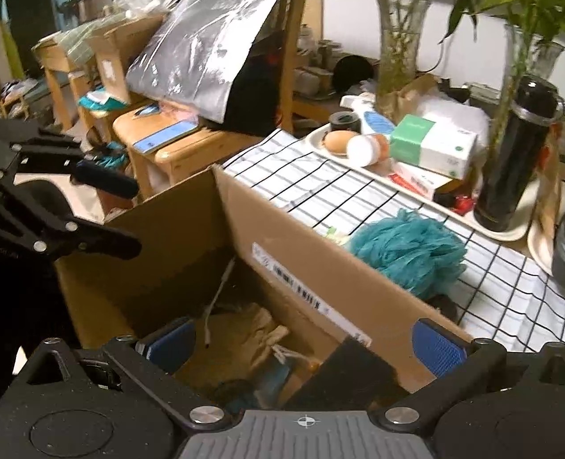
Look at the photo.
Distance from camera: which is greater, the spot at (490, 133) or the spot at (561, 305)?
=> the spot at (490, 133)
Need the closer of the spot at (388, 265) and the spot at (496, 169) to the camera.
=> the spot at (388, 265)
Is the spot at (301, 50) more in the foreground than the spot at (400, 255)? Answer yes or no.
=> no
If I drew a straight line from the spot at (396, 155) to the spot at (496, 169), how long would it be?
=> 171mm
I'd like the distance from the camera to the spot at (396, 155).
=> 519mm
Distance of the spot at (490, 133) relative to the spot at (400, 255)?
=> 387mm
